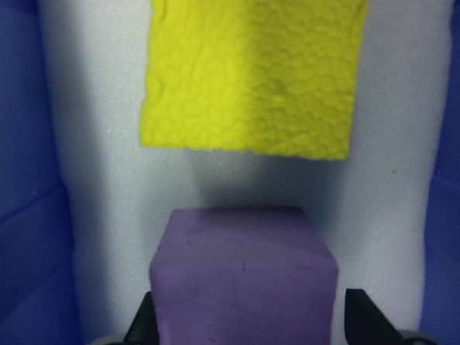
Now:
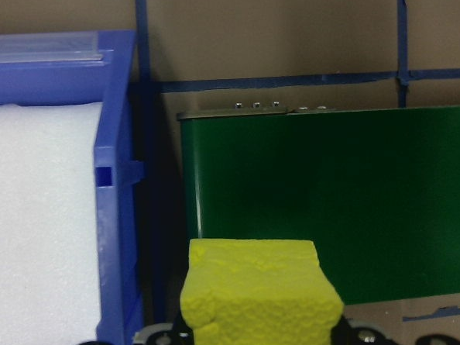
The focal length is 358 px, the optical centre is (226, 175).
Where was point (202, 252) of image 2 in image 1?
moved
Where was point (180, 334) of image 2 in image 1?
on the gripper
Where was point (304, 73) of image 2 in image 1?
out of view
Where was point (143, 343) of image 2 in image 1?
on the gripper
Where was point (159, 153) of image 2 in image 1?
out of view
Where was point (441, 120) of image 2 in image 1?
out of view
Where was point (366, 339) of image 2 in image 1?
on the gripper
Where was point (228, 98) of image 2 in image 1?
out of view
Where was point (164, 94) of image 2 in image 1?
out of view
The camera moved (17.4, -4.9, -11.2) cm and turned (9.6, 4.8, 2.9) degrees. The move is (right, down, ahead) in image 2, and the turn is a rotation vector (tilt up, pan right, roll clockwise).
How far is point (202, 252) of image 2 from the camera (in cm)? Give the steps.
Match in image 1: it moved, so can't triangulate
Depth ≈ 15.9 cm
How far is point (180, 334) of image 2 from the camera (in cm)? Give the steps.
Match in image 1: it moves with the camera, so can't triangulate
Depth ≈ 12.3 cm
